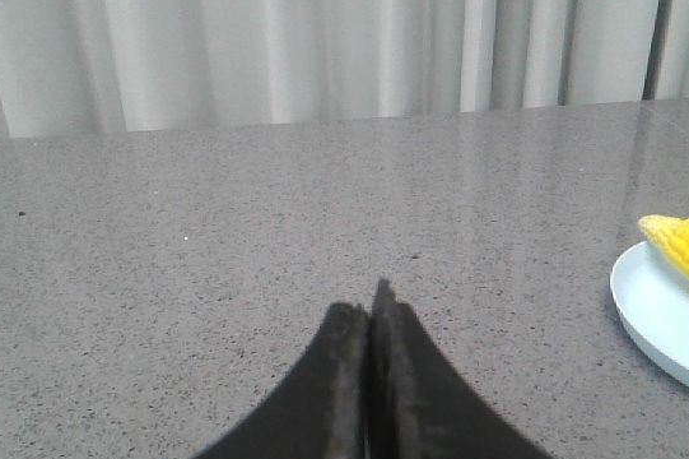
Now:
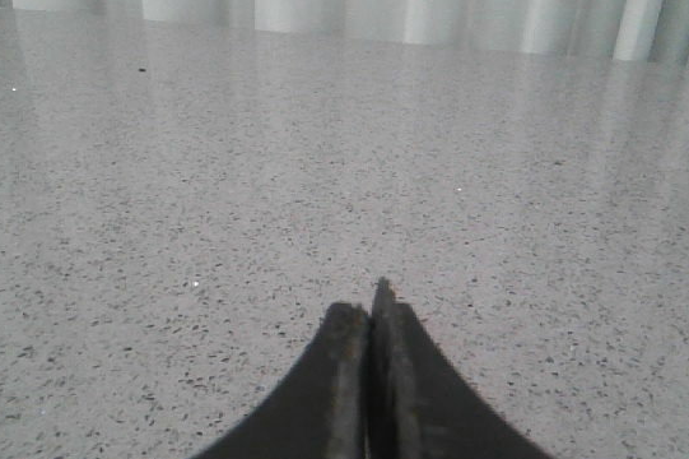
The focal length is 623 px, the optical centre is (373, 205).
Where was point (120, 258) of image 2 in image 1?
out of view
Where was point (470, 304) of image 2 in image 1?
hidden
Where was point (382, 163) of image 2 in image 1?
[265, 290]
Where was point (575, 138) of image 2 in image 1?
[428, 222]
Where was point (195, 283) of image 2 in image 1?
out of view
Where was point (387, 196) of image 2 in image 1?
[273, 331]
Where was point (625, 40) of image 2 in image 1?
[468, 94]
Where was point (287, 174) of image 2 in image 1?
[180, 323]
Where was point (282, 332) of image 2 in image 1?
out of view
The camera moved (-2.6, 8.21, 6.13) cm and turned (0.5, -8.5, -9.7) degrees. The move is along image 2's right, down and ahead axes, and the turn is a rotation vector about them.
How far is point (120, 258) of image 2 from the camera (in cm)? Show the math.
Match in image 1: out of view, so can't triangulate
Depth ≈ 27.3 cm
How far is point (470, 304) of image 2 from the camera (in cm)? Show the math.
Match in image 1: hidden, so can't triangulate
Depth ≈ 25.8 cm
